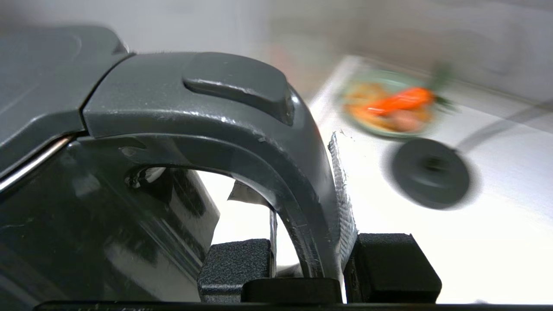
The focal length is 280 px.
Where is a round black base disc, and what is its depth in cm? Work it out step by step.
Position in the image: (429, 167)
Endpoints: (399, 148), (461, 197)
Apparent size = sqrt((461 - 399)^2 + (197 - 148)^2) = 79 px
Actual size ≈ 13.2 cm
Depth = focal length * actual size / apparent size = 280 * 13.2 / 79 = 46.8 cm
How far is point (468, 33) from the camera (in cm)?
51.1
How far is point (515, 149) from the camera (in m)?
0.533
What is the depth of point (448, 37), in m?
0.531
